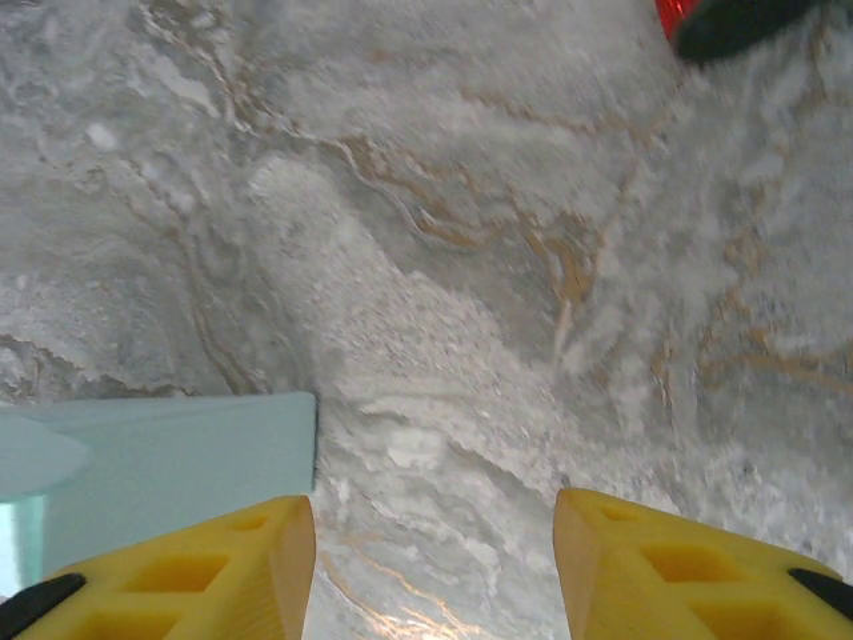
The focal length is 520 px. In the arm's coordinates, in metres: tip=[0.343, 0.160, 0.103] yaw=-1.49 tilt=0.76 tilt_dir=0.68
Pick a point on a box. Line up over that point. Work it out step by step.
Box: pixel (173, 454)
Where the gripper would land: (559, 466)
Error right in the image ≈ -0.095 m
Error up in the image ≈ 0.008 m
Image right, in the arm's axes = (cos(yaw), sin(yaw)) = (cos(-1.49), sin(-1.49)) = (0.081, -0.997)
Image up, in the arm's axes = (-sin(yaw), cos(yaw)) = (0.997, 0.081)
Move = error right × image right + error up × image up = -0.095 × (0.081, -0.997) + 0.008 × (0.997, 0.081) = (0.000, 0.095) m
Goal = tip + move = (0.343, 0.160) + (0.000, 0.095) = (0.343, 0.255) m
Distance to move = √(0.000² + 0.095²) = 0.095 m
Already lined up (within 0.02 m)? 0.095 ≥ 0.02, so no
